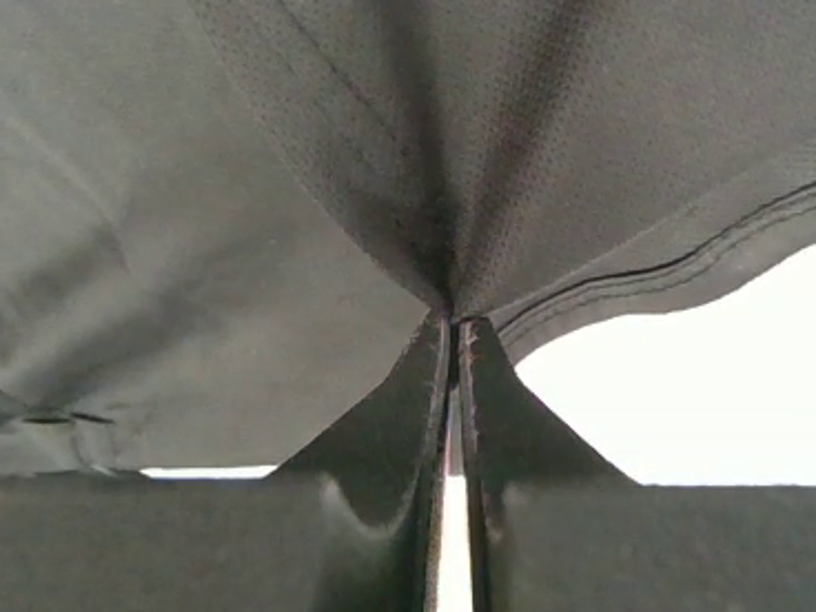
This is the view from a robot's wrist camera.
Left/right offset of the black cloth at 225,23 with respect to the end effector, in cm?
left 4.6 centimeters
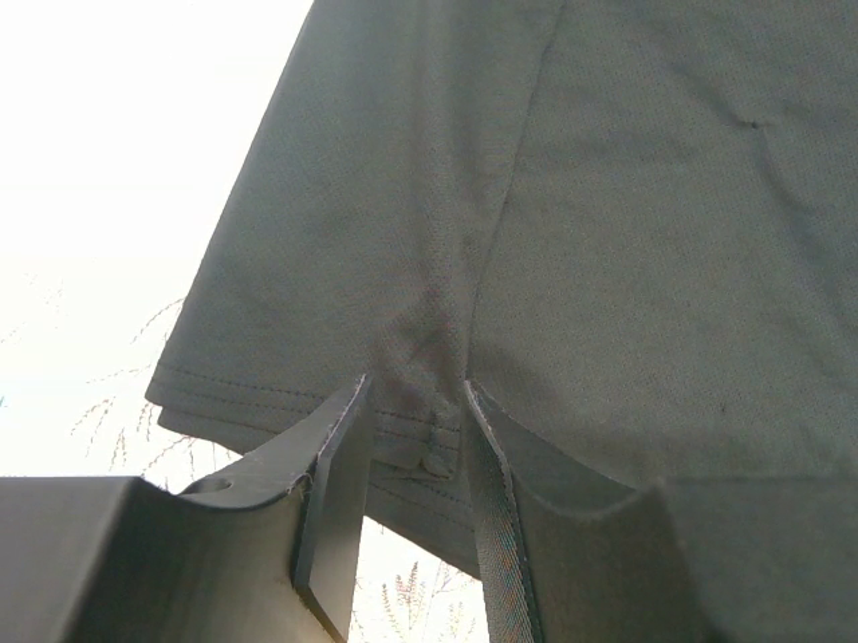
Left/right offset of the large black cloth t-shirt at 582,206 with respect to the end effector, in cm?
right 6.0 centimeters
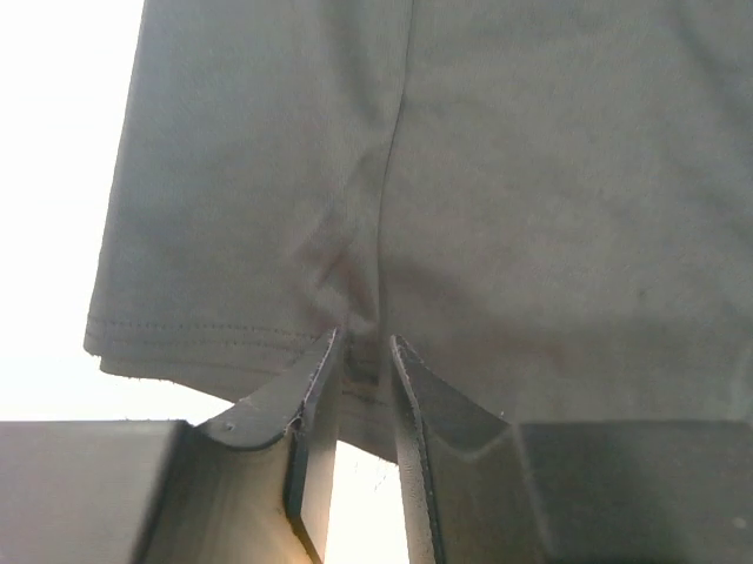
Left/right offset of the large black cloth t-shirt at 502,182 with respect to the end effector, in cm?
right 4.8 centimeters
